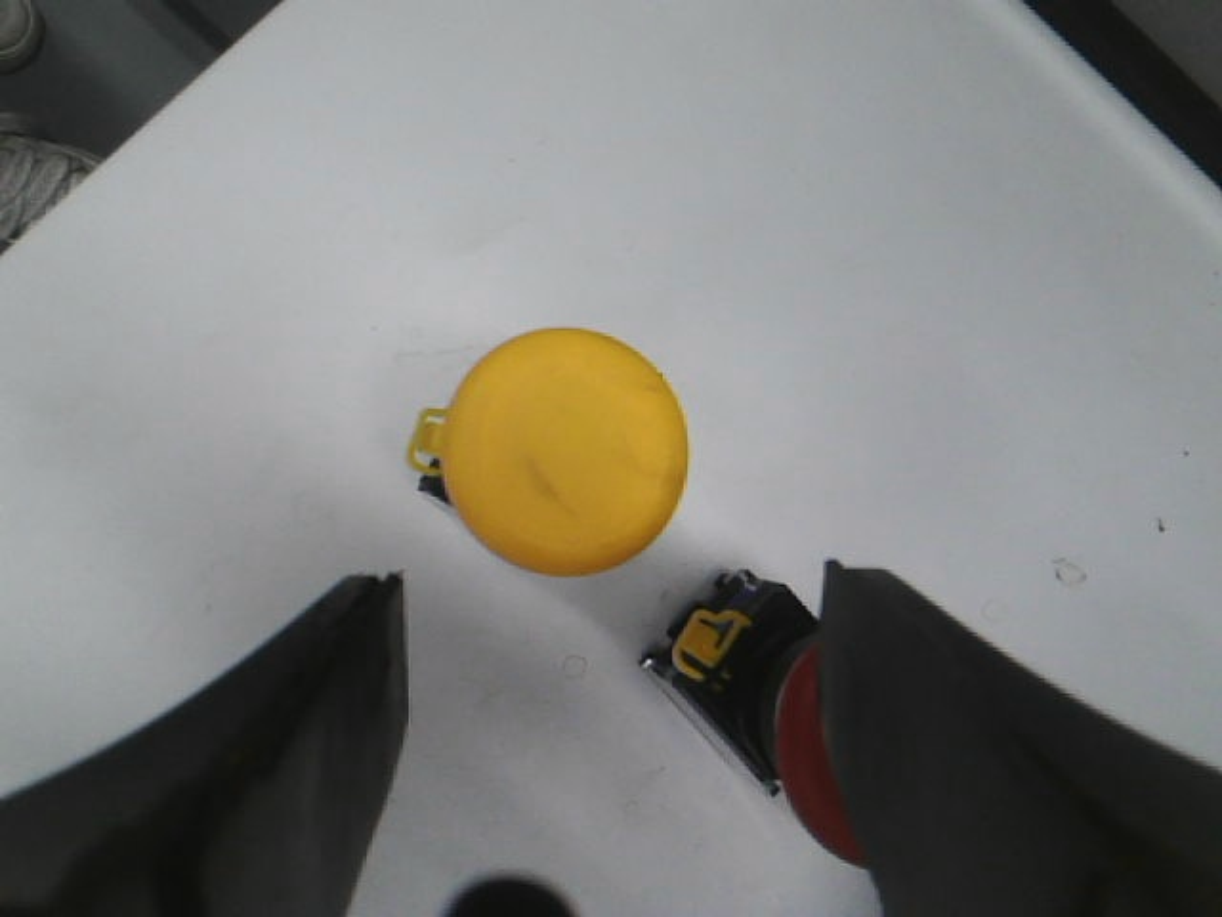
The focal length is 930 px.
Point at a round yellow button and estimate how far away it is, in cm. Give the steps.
Position in the image: (566, 434)
Opposite edges: (564, 329), (564, 574)
Apparent size = 574 - 329 = 245 px
True size: about 3.8 cm
Distance = focal length * true size / apparent size = 930 * 3.8 / 245 = 14.4 cm
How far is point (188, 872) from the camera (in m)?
0.065
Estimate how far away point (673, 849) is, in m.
0.211
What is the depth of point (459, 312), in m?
0.219
